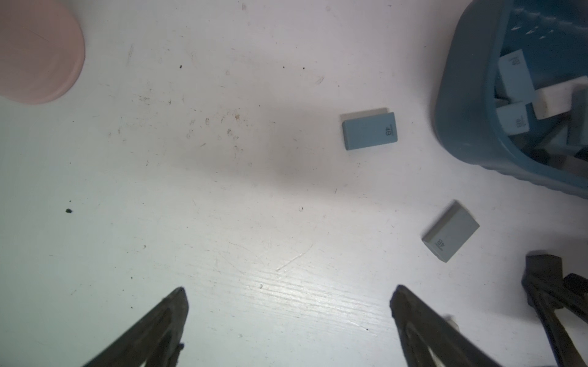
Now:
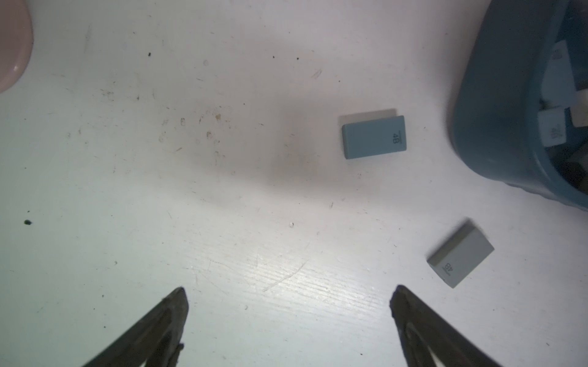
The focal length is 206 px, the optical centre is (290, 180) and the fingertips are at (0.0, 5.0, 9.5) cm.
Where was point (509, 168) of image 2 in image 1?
[482, 151]
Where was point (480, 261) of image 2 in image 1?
[468, 237]
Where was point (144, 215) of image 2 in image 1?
[172, 202]
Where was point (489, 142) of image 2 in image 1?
[463, 128]
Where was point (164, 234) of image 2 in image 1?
[189, 219]
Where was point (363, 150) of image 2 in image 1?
[361, 142]
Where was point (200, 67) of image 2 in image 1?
[222, 76]
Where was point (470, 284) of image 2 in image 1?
[462, 260]
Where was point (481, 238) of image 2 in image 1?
[467, 216]
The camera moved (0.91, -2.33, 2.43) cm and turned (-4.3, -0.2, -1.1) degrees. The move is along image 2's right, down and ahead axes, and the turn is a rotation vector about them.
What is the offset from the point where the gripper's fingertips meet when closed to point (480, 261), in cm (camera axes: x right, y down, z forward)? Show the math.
In image 1: (468, 237)
Lens distortion: small
With the camera's turn undone = (468, 237) rotated by (4.3, 0.2, 1.1) degrees = (465, 224)
Shift in y = 224 − 261 = -37 px
Pixels from centre = 224 − 180 = 44 px
Depth = (focal length × move down − pixels from centre × move ahead) ÷ shift = (206 × (-2.33) − 44 × 2.43) ÷ (-37) = (-479.98 − 106.92) ÷ (-37) = -586.9 ÷ (-37) = 15.9 cm
Right of the camera ≈ 14.6 cm
Down from the camera ≈ 5.8 cm
From the fingertips = (right, down, depth) − fingertips = (14.6, 5.8, 15.9) − (0.0, 5.0, 9.5) = (14.6, 0.8, 6.4) cm
Would closing now pinch that exact spot? no
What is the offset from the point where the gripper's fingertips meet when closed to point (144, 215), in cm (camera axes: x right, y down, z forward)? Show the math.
In image 1: (172, 202)
Lens distortion: small
With the camera's turn undone = (172, 202) rotated by (4.3, 0.2, 1.1) degrees = (173, 184)
Shift in y = 184 − 215 = -31 px
Pixels from centre = 184 − 180 = 4 px
Depth = (focal length × move down − pixels from centre × move ahead) ÷ shift = (206 × (-2.33) − 4 × 2.43) ÷ (-31) = (-479.98 − 9.72) ÷ (-31) = -489.7 ÷ (-31) = 15.8 cm
Right of the camera ≈ -11.2 cm
Down from the camera ≈ 2.5 cm
From the fingertips = (right, down, depth) − fingertips = (-11.2, 2.5, 15.8) − (0.0, 5.0, 9.5) = (-11.2, -2.5, 6.3) cm
Would closing now pinch that exact spot? no
